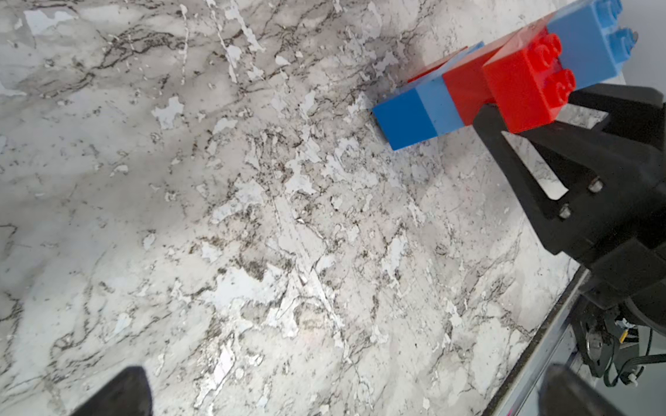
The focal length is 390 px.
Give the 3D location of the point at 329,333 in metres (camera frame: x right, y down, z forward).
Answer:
(-0.002, 0.068, 0.245)

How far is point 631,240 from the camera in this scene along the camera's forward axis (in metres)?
0.172

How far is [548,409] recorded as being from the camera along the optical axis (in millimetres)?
83

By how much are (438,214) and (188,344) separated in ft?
0.639

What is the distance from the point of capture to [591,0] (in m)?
0.155

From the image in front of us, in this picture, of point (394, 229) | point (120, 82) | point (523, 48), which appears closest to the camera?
point (523, 48)

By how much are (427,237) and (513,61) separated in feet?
0.535

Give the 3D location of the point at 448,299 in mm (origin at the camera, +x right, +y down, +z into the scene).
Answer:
(88, 63, 310)

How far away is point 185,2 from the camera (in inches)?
7.74

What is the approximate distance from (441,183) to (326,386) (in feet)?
0.525

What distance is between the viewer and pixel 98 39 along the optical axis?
0.174 meters

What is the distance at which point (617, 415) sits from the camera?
7.1 cm

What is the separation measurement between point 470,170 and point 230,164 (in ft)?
0.691

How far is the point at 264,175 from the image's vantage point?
22.2 cm

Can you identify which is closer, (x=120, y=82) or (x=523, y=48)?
(x=523, y=48)

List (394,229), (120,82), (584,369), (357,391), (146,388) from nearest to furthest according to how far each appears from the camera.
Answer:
(146,388) → (120,82) → (357,391) → (394,229) → (584,369)

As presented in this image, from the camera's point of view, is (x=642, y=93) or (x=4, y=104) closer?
(x=4, y=104)

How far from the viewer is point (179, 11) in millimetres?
195

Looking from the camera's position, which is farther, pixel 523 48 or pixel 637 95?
pixel 637 95

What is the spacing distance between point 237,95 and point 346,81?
0.260 ft

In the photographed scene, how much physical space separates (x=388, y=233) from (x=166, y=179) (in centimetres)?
14.8

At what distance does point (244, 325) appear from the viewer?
8.43 inches

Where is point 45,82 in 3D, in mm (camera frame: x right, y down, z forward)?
(-122, -50, 163)
